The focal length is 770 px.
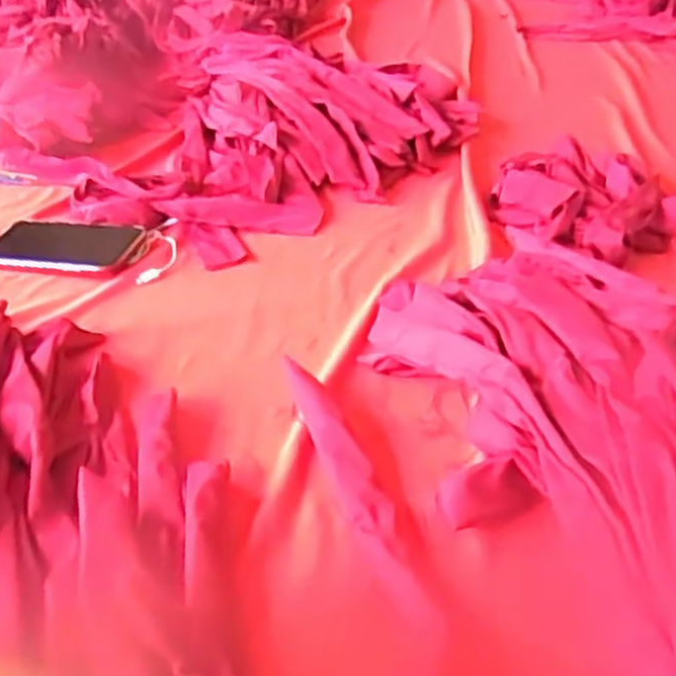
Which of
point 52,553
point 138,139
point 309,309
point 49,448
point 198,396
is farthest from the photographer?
point 138,139

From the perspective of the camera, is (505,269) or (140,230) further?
(140,230)

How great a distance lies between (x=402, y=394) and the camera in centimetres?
57.1

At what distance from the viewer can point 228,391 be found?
0.580 meters

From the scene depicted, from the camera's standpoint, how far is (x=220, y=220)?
80.3 cm

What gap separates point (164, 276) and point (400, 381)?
10.81 inches

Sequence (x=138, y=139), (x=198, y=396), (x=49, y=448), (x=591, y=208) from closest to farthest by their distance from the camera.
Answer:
(x=49, y=448) → (x=198, y=396) → (x=591, y=208) → (x=138, y=139)

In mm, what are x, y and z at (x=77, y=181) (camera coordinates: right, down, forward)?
(-305, -183, 901)

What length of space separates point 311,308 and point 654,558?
0.362 m

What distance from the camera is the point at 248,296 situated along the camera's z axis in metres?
0.694

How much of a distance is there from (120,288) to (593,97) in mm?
783

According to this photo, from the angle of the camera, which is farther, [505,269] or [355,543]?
[505,269]

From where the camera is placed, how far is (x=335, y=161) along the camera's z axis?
0.894 metres

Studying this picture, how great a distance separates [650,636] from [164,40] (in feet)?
4.436

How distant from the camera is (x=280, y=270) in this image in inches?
28.59

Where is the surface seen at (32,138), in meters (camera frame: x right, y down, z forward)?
(-0.375, -0.246, 0.947)

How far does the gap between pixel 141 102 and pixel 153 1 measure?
25.12 inches

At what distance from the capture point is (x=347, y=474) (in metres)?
0.488

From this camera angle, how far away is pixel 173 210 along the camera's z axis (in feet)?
2.670

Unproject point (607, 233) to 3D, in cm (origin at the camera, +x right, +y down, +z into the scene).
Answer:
(23.9, -9.3, 66.9)

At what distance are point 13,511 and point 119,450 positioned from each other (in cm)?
8.0

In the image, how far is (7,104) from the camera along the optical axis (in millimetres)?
1028

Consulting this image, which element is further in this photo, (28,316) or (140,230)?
(140,230)
